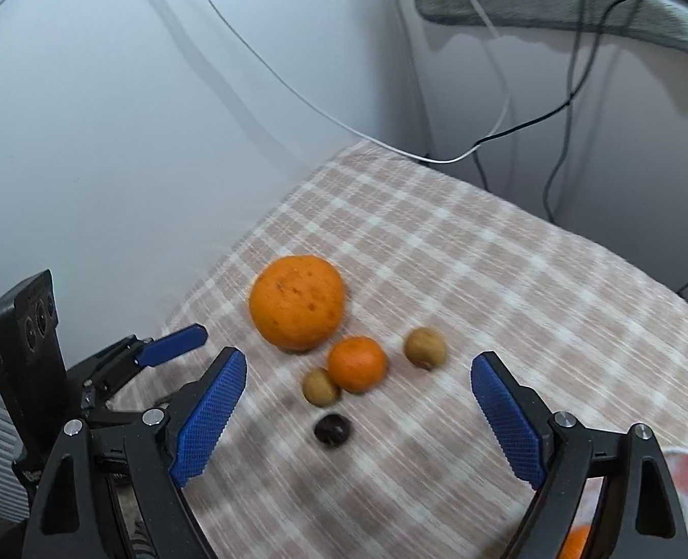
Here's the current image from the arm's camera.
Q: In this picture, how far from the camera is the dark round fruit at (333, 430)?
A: The camera is 7.4 inches from the dark round fruit at (333, 430).
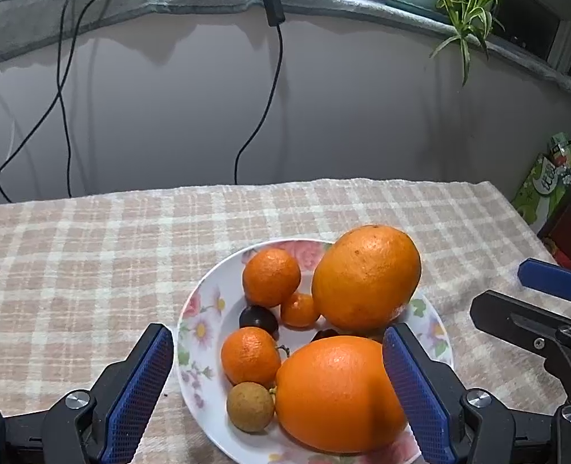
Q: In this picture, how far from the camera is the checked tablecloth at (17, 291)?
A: The camera is 8.6 inches from the checked tablecloth at (17, 291).
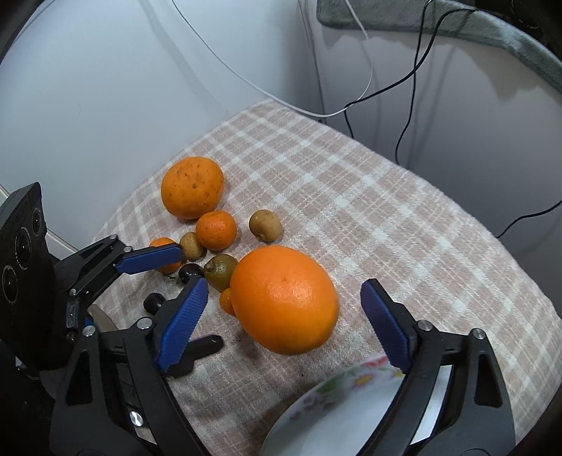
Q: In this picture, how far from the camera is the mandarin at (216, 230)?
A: The camera is 7.3 inches from the mandarin at (216, 230).
